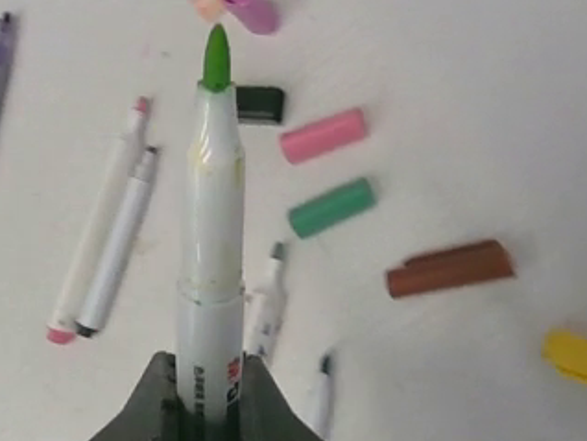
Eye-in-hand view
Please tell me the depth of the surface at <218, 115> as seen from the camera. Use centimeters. 10.9
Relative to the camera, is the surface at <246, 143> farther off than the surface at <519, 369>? yes
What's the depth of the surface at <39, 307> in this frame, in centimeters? 31.3
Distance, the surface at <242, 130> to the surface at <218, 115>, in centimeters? 18.2
